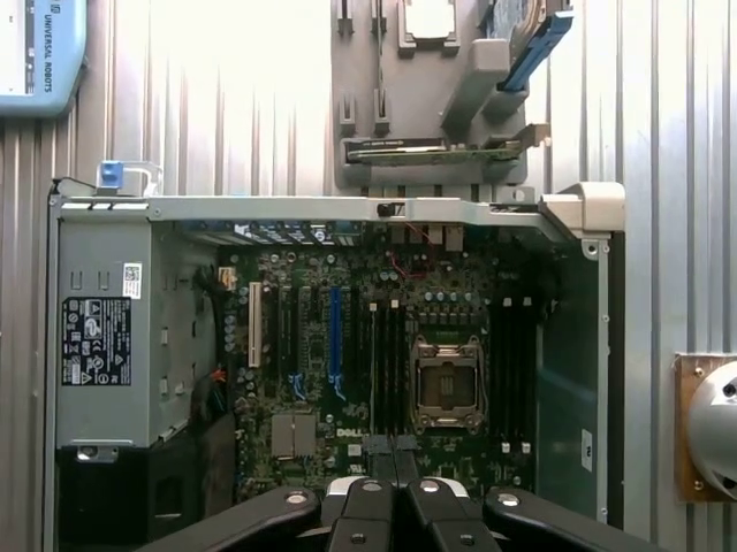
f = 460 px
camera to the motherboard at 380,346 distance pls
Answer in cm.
Looks like 47.0 cm.
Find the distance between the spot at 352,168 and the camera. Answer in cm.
I'd say 46.5 cm.
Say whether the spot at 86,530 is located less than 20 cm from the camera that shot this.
no
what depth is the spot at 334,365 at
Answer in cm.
The camera is 46.5 cm from the spot at 334,365.
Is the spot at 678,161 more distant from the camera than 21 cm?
yes
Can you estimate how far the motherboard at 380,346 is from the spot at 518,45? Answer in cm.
roughly 30.8 cm
